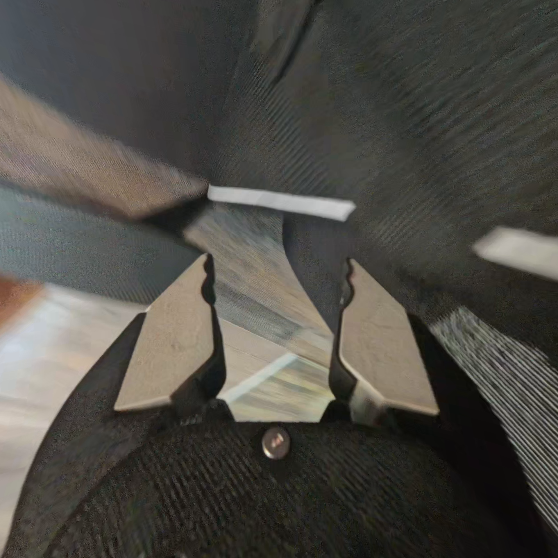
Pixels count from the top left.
What's the camera depth reading for the spot at 252,305?

1191 millimeters.

Based on this photo, what's the distance between the spot at 252,305 and the spot at 550,336?

1123 millimeters.

Determine whether the spot at 332,162 is positioned at a distance of less than 300 millimeters from the camera. (Y/N)

Y.

